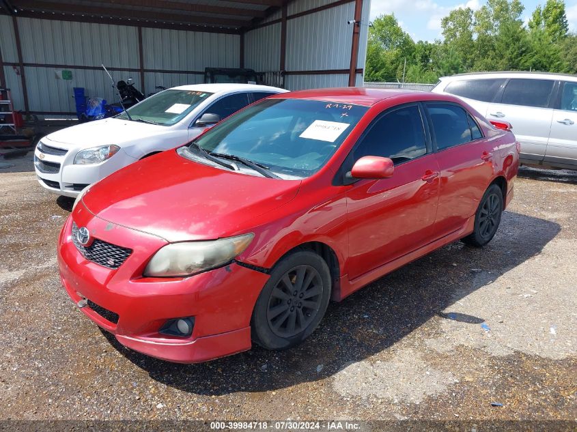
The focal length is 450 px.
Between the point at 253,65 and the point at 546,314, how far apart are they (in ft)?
56.4

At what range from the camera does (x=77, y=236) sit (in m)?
2.83

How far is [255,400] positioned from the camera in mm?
2525

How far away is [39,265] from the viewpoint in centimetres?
410

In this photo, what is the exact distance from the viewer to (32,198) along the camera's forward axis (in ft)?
20.4

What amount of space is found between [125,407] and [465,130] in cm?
369

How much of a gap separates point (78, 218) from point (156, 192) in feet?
1.77

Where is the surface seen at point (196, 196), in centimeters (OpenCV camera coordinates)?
(-57, -12, 278)

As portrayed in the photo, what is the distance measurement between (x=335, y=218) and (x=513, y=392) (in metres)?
1.48

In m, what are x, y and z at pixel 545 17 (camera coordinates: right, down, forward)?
(38.27, -29.54, 66.75)

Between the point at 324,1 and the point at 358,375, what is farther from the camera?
the point at 324,1

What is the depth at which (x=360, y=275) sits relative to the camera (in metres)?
3.29

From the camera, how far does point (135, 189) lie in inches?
118

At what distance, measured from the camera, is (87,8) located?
15922 mm

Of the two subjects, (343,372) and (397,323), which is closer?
(343,372)

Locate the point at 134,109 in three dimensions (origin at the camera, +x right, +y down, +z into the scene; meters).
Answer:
(-2.34, -1.62, 6.84)

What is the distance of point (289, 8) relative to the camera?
15328 mm

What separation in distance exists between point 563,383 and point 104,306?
2771 millimetres

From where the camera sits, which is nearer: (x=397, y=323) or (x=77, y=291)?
(x=77, y=291)

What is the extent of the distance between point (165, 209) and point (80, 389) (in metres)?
1.13

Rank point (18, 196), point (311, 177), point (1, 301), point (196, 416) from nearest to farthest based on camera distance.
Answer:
point (196, 416) → point (311, 177) → point (1, 301) → point (18, 196)

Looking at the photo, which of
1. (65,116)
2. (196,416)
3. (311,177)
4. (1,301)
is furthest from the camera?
(65,116)

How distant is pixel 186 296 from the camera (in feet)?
7.72
